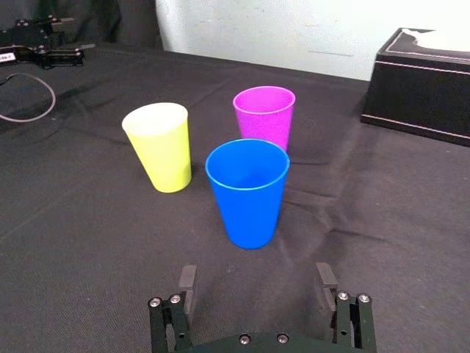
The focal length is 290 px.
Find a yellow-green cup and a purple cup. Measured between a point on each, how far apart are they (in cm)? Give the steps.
Yellow-green cup: at (160, 156), depth ≈ 28.1 cm
Purple cup: at (264, 115), depth ≈ 27.7 cm
Difference in the image plane ≈ 10.7 cm
Depth difference = 28.1 − 27.7 = 0.4 cm
Distance = √(difference in the image plane² + depth difference²) = √(10.7² + 0.4²) = 10.7 cm
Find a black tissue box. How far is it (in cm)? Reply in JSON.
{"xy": [426, 88], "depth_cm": 33.9}
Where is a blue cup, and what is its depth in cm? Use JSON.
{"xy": [248, 192], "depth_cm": 19.8}
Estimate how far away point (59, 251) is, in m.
0.272
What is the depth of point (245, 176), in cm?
26.4
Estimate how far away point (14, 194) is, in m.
0.339
